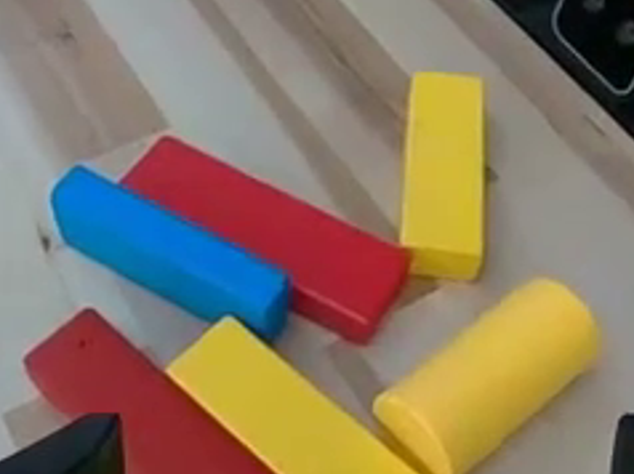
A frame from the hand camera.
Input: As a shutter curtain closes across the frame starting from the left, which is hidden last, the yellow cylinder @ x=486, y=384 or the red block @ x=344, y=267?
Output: The yellow cylinder
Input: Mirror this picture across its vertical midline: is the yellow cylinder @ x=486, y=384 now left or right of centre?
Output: Left
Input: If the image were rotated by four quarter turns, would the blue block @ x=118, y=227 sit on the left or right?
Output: Left
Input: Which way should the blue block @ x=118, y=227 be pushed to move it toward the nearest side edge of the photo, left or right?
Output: Left
